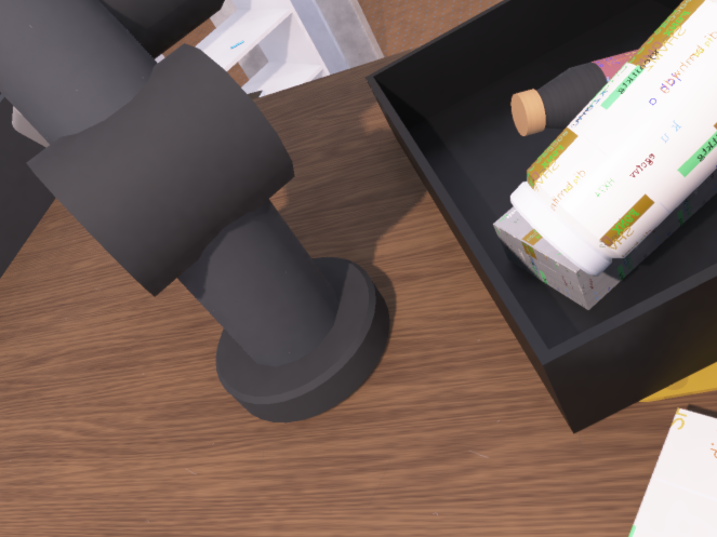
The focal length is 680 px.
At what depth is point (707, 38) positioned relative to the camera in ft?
1.118

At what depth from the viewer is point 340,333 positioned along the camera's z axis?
0.505m

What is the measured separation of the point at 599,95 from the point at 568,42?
0.338m

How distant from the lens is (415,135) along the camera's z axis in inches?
27.20

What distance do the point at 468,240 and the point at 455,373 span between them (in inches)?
3.86

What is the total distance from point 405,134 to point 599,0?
0.895 ft

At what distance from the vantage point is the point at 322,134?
786 millimetres

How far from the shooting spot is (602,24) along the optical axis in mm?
678

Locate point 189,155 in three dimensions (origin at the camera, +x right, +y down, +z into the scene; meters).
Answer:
(-0.096, -0.064, 0.387)

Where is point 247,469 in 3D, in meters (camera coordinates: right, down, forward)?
(-0.082, 0.148, 0.504)

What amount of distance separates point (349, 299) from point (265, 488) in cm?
15.0

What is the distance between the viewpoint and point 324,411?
1.649 ft

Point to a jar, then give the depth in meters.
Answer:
(656, 131), 0.352 meters

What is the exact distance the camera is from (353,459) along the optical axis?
1.538 feet

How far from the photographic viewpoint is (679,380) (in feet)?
1.311
